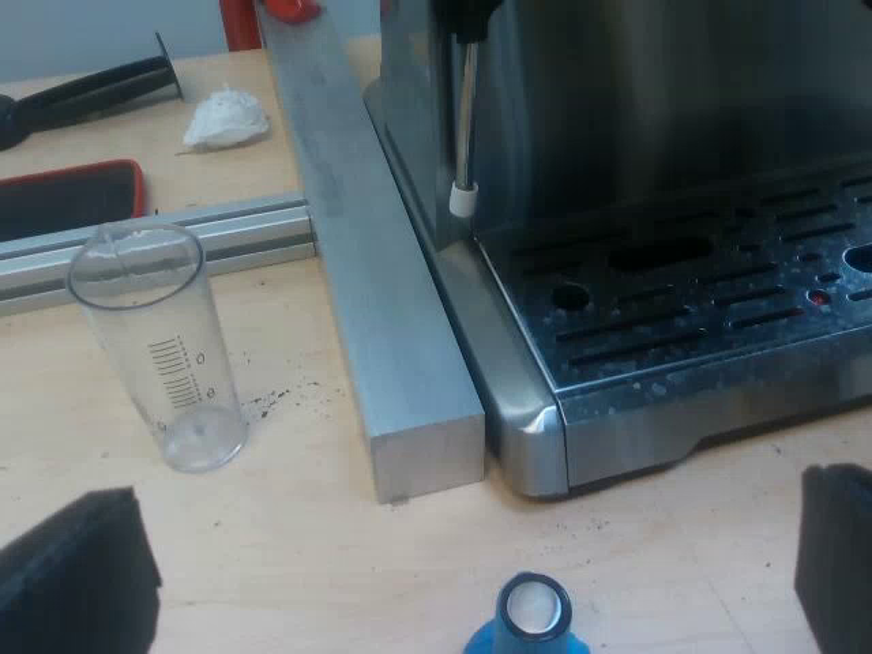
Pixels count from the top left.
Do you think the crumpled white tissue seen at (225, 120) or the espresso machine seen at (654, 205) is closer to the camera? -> The espresso machine.
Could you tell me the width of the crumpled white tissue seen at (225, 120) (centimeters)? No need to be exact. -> ~5 cm.
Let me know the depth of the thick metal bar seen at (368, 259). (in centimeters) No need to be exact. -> ~42 cm.
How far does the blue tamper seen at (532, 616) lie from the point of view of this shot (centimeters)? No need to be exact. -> ~28 cm.
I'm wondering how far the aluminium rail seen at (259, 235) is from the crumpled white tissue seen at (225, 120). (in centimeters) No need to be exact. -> ~13 cm.
